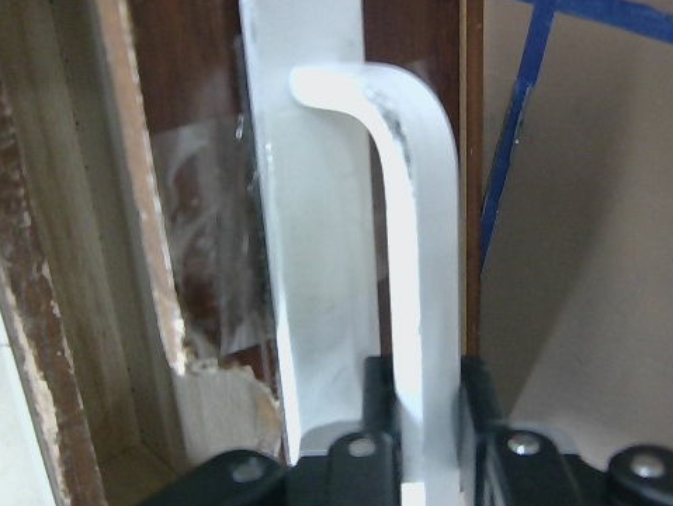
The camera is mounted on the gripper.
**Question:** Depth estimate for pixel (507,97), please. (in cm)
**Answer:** Approx. 28.1 centimetres.

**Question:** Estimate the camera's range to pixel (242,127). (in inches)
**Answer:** Approx. 5.2 inches.

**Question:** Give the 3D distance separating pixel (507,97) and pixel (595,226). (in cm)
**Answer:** Approx. 6.7 centimetres.

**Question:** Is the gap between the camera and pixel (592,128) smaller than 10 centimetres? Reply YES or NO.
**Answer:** NO.

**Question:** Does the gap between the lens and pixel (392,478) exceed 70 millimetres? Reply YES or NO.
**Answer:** YES.

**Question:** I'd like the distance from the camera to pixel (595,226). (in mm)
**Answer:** Approx. 270 millimetres.

